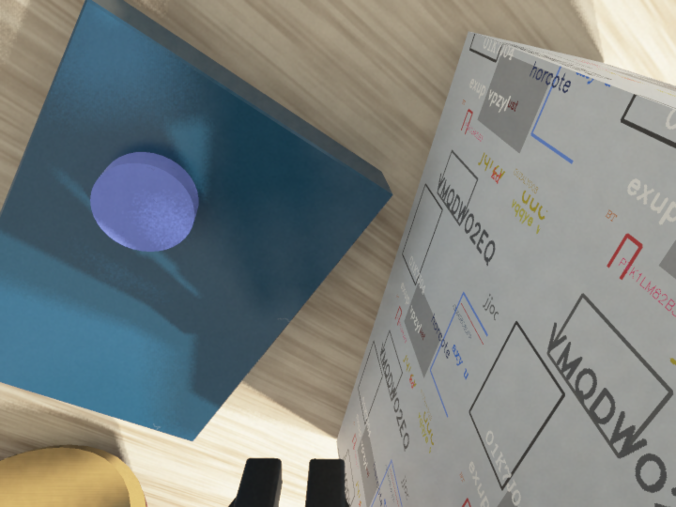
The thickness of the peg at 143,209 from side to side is 2.1 centimetres.
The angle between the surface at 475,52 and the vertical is 0°.
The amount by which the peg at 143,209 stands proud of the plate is 0.6 centimetres.
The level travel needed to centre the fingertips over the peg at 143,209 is 6.5 centimetres.
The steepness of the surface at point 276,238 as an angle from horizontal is 0°.
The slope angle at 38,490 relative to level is 90°.
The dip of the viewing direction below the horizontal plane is 57°.
